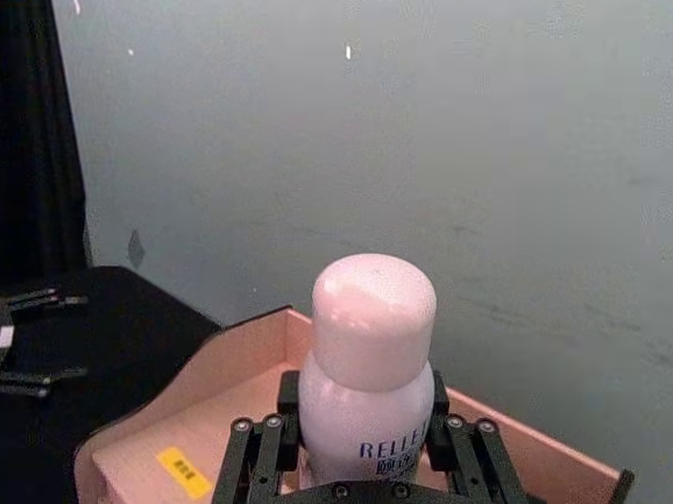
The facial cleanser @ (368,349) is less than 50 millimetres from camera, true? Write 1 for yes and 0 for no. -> 0
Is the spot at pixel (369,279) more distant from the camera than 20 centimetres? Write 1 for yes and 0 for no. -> 0
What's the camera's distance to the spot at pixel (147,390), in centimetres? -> 51.3 centimetres.
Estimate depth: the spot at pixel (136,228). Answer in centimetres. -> 80.3 centimetres.
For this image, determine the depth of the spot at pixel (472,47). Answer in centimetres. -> 33.6 centimetres.
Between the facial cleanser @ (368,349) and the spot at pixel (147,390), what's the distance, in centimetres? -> 47.2 centimetres.
